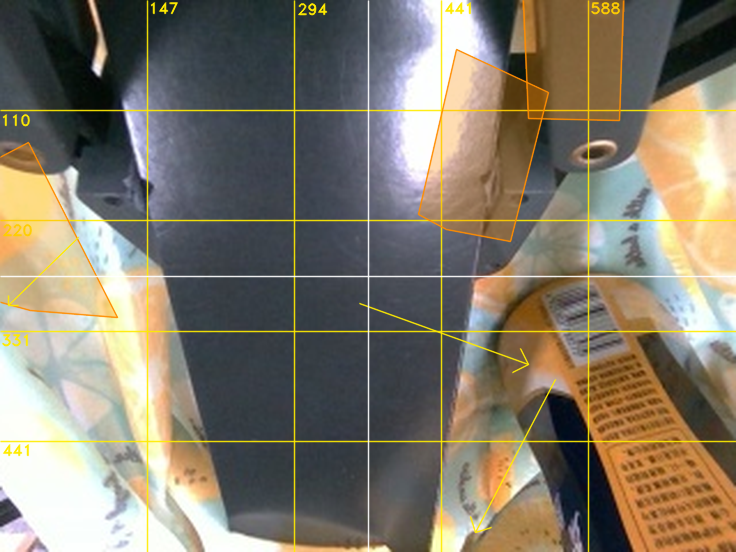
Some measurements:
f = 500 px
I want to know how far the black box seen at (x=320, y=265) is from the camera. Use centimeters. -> 8.1
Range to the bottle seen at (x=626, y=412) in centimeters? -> 11.9
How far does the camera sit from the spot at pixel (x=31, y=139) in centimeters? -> 6.3
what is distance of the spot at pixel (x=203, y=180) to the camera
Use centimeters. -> 7.4
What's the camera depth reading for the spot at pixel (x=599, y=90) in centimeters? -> 5.6
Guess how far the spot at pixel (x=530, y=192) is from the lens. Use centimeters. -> 7.1
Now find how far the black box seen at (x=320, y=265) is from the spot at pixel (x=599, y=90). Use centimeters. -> 4.7
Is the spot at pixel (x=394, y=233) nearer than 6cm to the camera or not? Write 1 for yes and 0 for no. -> 0
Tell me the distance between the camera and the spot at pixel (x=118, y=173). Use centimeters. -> 7.3
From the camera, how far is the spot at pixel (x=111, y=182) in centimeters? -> 7.3
